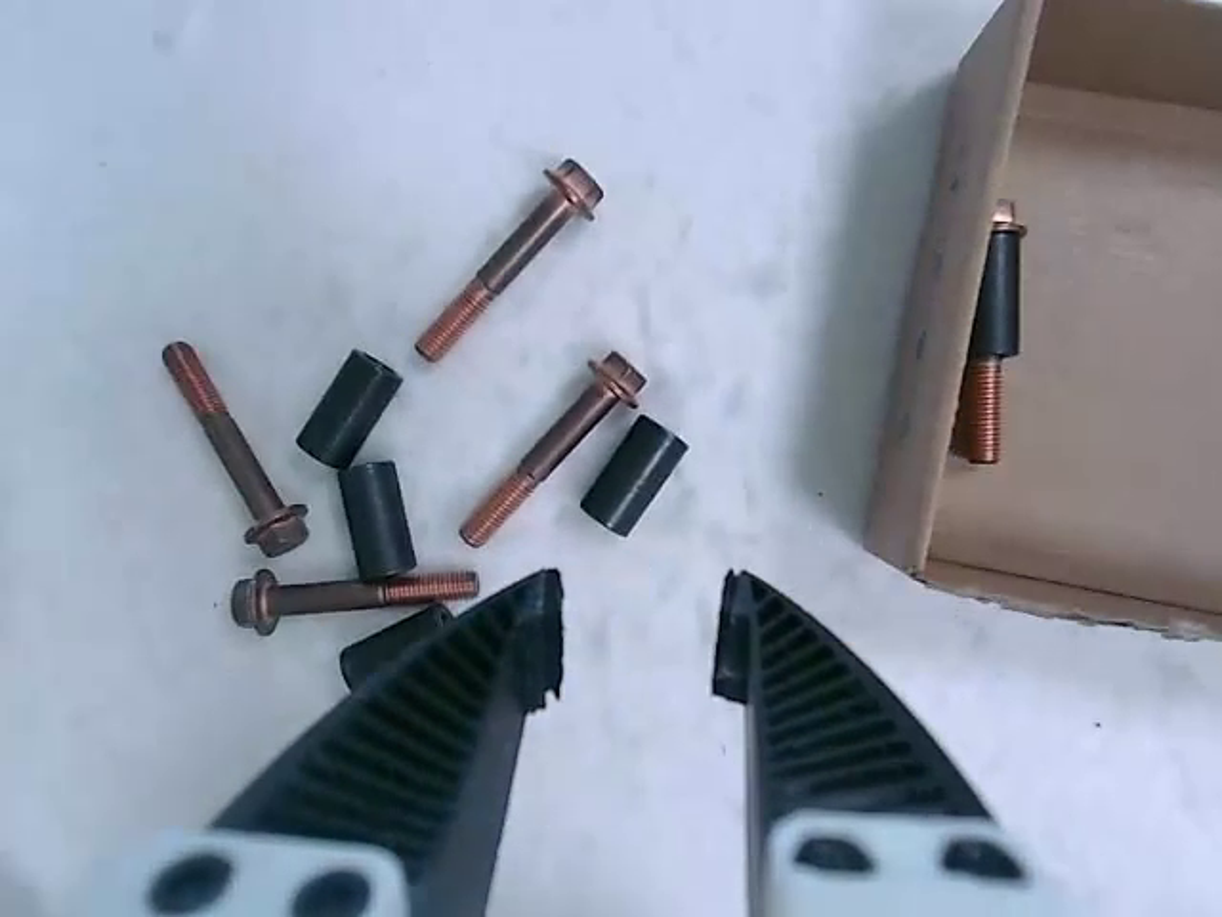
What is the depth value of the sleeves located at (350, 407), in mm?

Approximately 262 millimeters

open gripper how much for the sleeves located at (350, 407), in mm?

Approximately 17 millimeters

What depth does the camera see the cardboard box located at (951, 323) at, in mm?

Approximately 217 millimeters

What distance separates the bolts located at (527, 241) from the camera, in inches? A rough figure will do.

Approximately 10 inches

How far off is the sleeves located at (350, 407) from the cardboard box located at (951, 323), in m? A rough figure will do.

Approximately 0.17 meters

